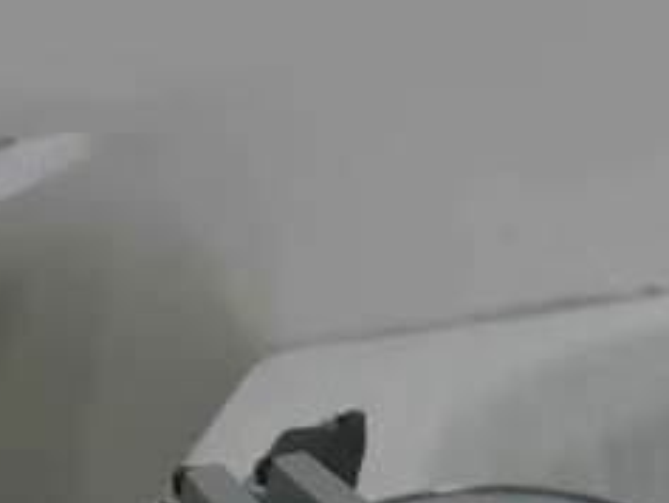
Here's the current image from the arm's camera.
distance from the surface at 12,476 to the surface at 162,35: 416 mm
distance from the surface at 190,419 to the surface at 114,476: 92 mm
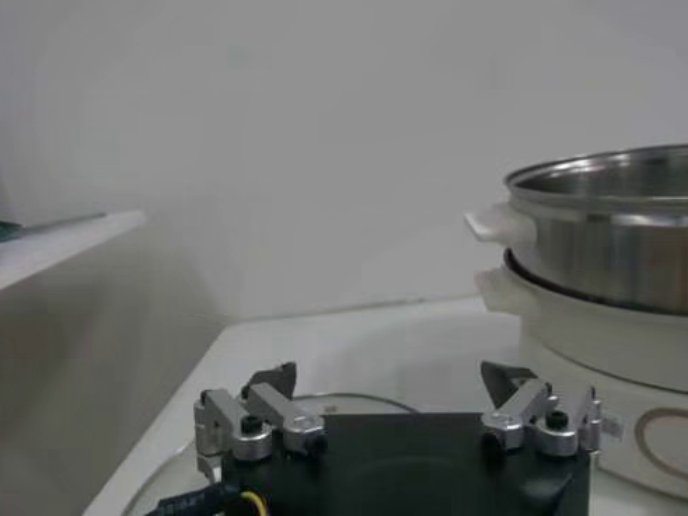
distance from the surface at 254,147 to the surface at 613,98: 522 mm
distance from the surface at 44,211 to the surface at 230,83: 361 mm
